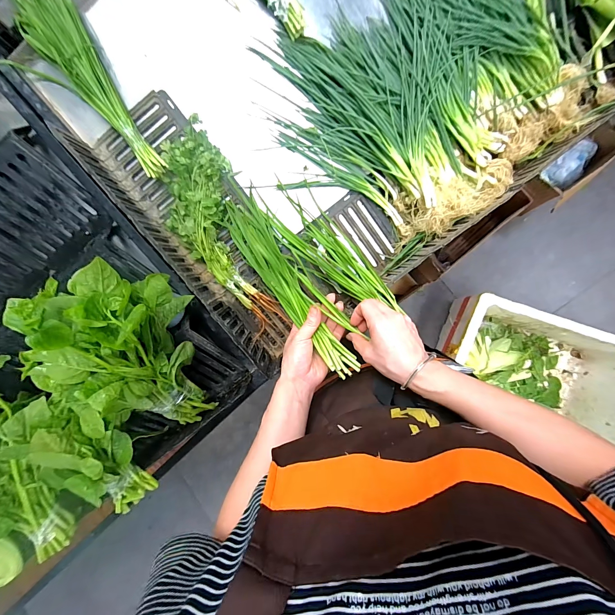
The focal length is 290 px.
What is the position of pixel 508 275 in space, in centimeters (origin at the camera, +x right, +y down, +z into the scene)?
(90.9, -14.5, 130.0)

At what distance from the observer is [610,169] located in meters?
1.302

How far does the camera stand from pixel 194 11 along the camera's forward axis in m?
0.516

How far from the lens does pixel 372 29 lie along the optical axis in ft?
1.726

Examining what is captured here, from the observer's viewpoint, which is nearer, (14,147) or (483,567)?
(483,567)

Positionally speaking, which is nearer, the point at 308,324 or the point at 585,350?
the point at 308,324

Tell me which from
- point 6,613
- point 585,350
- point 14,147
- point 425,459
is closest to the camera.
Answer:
point 425,459

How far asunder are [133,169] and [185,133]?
0.125m

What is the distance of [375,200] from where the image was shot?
0.563m

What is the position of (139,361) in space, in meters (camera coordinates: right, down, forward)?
(-0.266, 0.086, 0.456)

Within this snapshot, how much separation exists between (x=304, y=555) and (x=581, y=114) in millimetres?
804

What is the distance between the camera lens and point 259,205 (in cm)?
57.4

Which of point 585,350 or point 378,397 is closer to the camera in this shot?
point 378,397

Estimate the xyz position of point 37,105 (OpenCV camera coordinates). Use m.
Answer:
(-0.474, -0.355, 0.504)

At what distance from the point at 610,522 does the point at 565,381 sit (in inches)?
53.89

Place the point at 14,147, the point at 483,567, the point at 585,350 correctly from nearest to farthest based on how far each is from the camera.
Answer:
the point at 483,567 < the point at 14,147 < the point at 585,350

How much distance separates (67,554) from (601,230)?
236.4 cm

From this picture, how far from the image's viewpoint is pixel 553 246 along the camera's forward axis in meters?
1.284

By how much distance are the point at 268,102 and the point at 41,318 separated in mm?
521

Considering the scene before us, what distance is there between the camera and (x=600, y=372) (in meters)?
1.110

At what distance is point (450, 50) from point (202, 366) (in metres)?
0.734

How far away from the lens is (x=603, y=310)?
1.258m

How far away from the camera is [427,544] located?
163 mm
